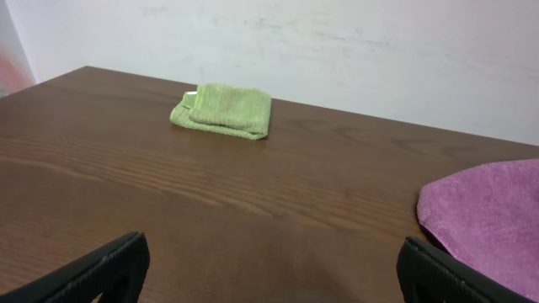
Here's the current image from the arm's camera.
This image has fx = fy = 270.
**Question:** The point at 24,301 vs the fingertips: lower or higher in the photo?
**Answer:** lower

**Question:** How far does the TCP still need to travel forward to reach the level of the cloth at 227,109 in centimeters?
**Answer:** about 39.5cm

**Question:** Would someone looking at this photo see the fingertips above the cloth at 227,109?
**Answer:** no

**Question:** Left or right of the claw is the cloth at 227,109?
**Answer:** left

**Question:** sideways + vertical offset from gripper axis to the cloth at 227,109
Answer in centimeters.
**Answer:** left: 7.8cm, down: 7.4cm

